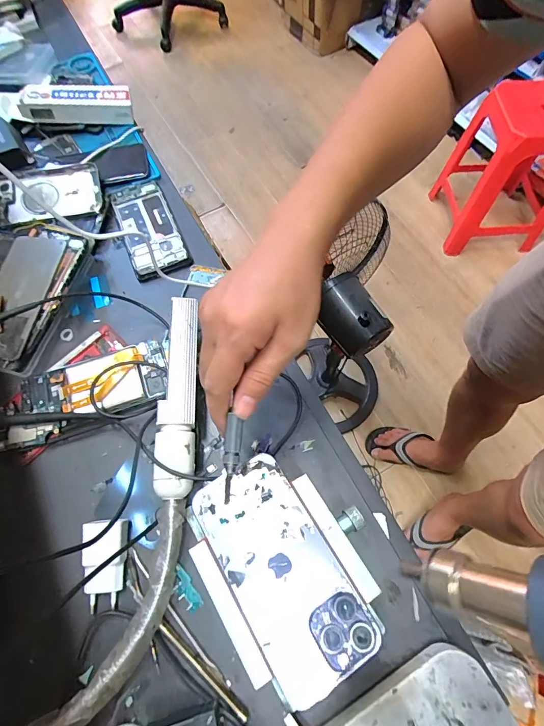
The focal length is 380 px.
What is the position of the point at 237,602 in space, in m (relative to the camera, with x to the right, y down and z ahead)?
(-0.025, 0.173, 0.276)

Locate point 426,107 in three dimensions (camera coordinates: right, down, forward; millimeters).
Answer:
(133, -221, 330)

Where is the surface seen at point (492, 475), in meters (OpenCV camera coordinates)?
(0.641, 0.326, 1.108)

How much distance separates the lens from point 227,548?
29.0 centimetres

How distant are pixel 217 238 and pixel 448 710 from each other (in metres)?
1.419

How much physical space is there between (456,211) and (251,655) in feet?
5.063

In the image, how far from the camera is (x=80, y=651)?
1.063 ft

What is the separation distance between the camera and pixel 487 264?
4.460ft

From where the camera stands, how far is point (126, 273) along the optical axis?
1.581 feet

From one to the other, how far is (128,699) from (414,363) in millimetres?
1147

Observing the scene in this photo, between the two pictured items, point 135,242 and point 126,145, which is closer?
point 135,242

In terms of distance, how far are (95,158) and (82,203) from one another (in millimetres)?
90

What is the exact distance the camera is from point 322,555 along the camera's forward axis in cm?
28.8

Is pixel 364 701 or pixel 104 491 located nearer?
pixel 364 701

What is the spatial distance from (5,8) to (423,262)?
1.298 meters

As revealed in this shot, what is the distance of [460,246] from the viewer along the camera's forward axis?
1.385 metres

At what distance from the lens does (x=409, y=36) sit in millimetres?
319

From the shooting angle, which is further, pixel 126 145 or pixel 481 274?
pixel 481 274

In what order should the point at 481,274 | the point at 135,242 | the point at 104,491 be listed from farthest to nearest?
the point at 481,274 → the point at 135,242 → the point at 104,491

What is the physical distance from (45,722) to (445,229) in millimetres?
1601

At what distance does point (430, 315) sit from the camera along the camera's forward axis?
1.318 meters

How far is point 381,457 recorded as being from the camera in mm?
1115

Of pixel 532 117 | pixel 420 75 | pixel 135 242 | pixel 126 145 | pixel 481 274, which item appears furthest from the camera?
pixel 481 274
